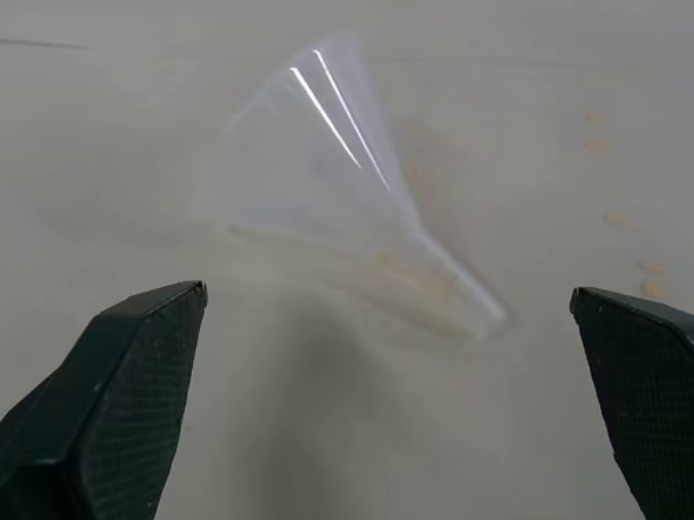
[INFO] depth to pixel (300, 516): 4.2in.
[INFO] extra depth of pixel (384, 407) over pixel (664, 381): 2.0in.
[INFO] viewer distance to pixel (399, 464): 4.5in.
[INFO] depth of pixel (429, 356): 5.2in.
